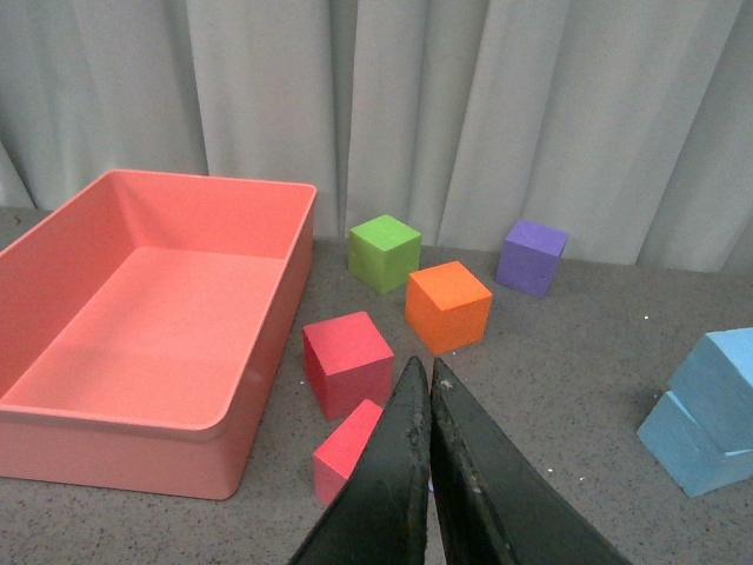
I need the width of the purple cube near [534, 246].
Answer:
The width of the purple cube near [534, 246] is 6.3 centimetres.
